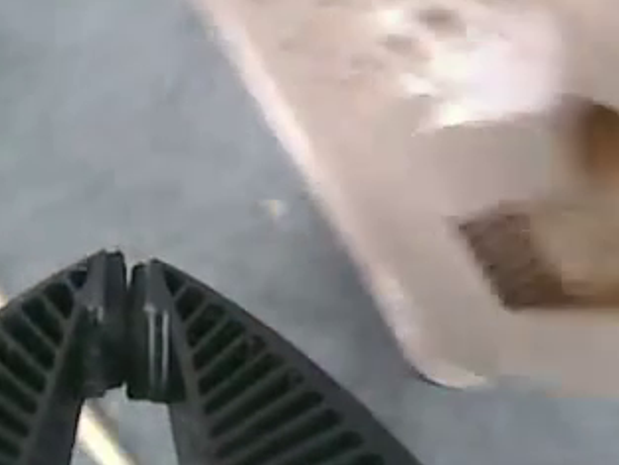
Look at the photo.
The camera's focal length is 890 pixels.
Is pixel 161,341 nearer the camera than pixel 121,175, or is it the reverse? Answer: pixel 161,341
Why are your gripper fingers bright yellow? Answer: They're not yellow; they're black.
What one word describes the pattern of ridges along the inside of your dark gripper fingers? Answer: Ribbed
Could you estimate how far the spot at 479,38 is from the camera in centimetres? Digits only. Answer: 15.6
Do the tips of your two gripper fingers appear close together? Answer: Yes, they're nearly touching.
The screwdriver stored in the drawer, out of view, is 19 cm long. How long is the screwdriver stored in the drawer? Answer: The screwdriver in the drawer is 19 cm long.
